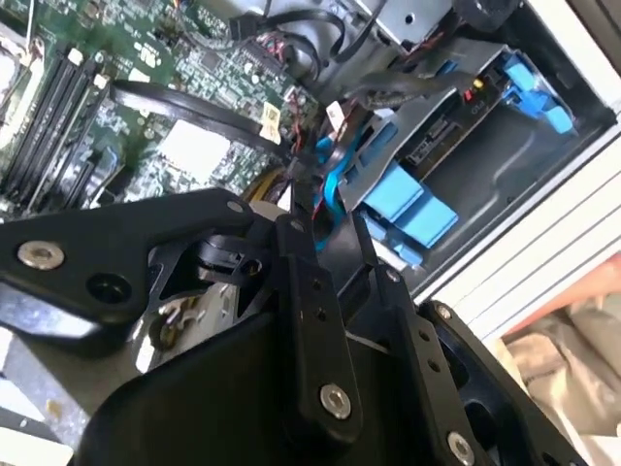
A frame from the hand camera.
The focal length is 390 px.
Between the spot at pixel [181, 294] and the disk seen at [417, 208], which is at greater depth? the disk seen at [417, 208]
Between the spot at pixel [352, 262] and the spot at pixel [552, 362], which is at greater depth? the spot at pixel [552, 362]
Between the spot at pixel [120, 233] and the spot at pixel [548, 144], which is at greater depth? the spot at pixel [548, 144]
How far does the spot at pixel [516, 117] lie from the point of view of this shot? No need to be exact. 25 centimetres
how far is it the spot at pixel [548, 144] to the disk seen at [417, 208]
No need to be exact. 8 centimetres
